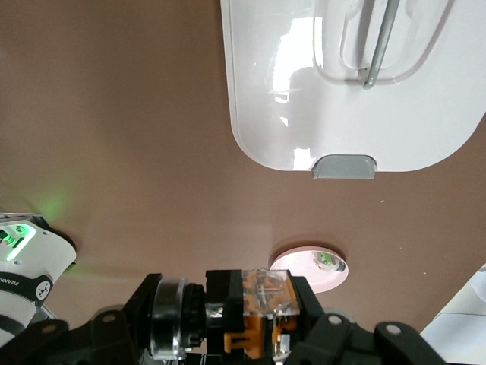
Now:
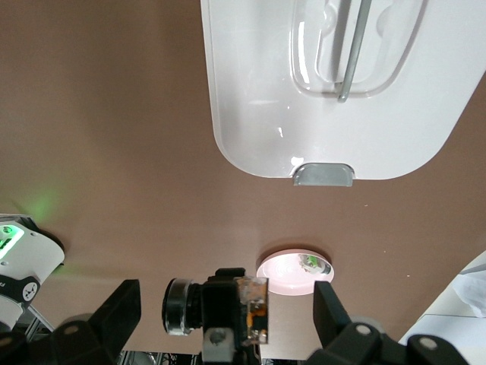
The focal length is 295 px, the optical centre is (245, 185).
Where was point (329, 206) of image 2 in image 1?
[345, 202]
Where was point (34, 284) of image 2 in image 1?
[47, 283]
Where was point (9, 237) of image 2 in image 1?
[22, 236]
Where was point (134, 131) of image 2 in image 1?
[145, 127]
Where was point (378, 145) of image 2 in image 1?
[403, 135]
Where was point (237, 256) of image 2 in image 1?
[248, 254]
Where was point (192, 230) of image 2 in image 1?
[204, 228]
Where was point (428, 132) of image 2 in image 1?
[457, 120]
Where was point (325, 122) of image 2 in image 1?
[348, 111]
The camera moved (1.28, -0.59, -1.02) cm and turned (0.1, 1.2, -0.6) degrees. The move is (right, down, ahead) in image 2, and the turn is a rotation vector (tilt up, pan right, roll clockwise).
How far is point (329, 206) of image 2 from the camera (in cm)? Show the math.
Match in image 1: (345, 202)
Lens distortion: small
With the camera's turn undone = (345, 202) rotated by (-0.1, -1.2, 0.6) degrees = (338, 203)
Disparity in x = 338 - 329 = 9 px, too small to triangulate
Estimated depth ~ 57.2 cm
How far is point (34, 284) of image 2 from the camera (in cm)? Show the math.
Match in image 1: (47, 283)
Lens distortion: small
With the camera's turn undone = (47, 283) rotated by (-0.1, -1.2, 0.6) degrees = (37, 283)
Disparity in x = 37 - 34 = 3 px, too small to triangulate
Estimated depth ~ 63.2 cm
